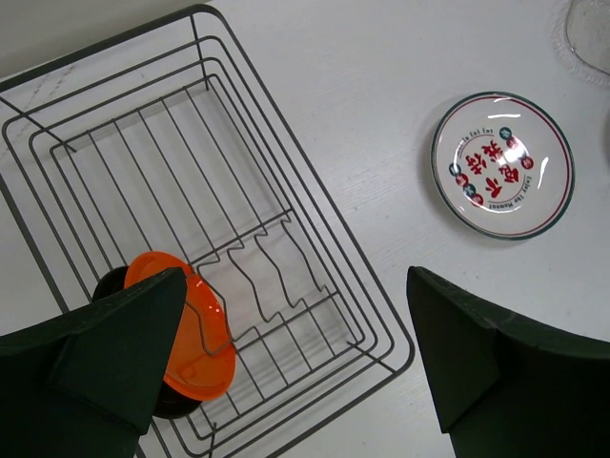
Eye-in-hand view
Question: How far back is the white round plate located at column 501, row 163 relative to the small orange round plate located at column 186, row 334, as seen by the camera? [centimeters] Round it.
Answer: about 16 cm

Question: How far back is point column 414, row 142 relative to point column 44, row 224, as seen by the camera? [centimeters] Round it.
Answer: about 7 cm

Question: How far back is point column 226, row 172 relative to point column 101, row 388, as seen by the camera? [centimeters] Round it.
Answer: about 37 cm

